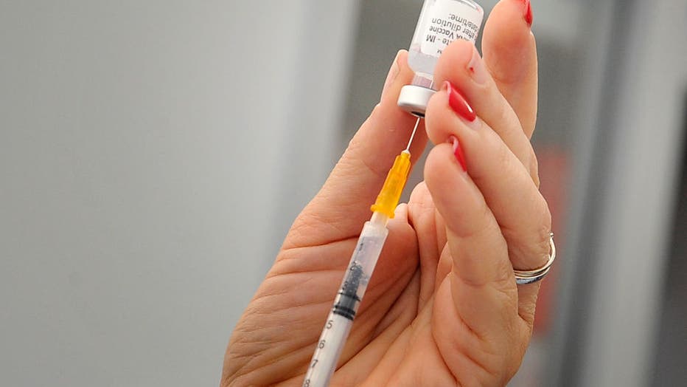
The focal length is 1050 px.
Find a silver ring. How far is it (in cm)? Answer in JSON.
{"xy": [536, 272], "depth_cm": 34.2}
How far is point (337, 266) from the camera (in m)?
0.377
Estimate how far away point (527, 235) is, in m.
0.329
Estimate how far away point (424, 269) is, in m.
0.377
